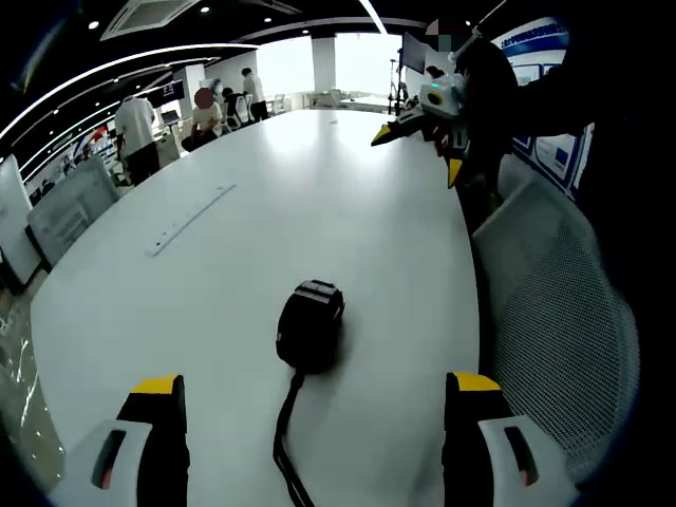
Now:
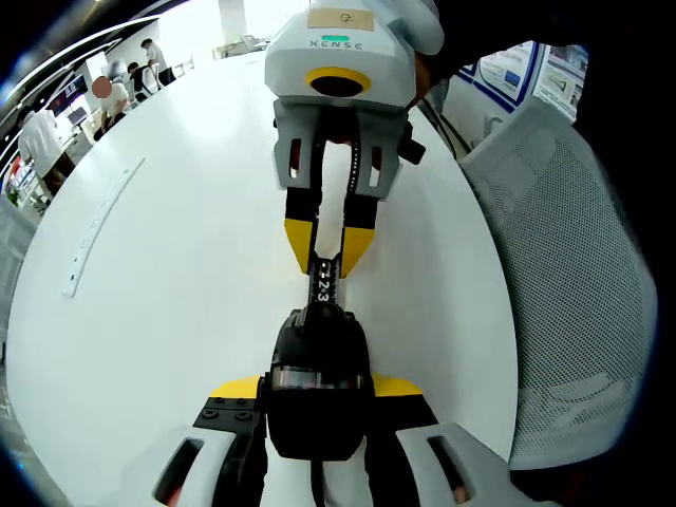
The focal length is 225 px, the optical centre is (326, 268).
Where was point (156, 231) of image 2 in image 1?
[238, 235]
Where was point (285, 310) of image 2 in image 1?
hidden
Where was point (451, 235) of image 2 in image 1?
[439, 281]
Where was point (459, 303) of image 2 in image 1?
[429, 326]
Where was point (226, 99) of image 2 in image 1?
[305, 154]
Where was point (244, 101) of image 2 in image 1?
[319, 160]
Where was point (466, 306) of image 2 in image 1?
[434, 330]
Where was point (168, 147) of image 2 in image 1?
[255, 180]
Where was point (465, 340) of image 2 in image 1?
[426, 352]
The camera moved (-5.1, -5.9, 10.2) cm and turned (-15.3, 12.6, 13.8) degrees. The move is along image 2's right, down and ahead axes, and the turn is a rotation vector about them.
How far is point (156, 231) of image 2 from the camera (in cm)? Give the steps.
Match in image 1: (238, 235)
Lens distortion: too large to triangulate
Estimated depth ≈ 21.6 cm
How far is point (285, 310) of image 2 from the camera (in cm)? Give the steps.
Match in image 1: hidden, so can't triangulate
Estimated depth ≈ 18.0 cm
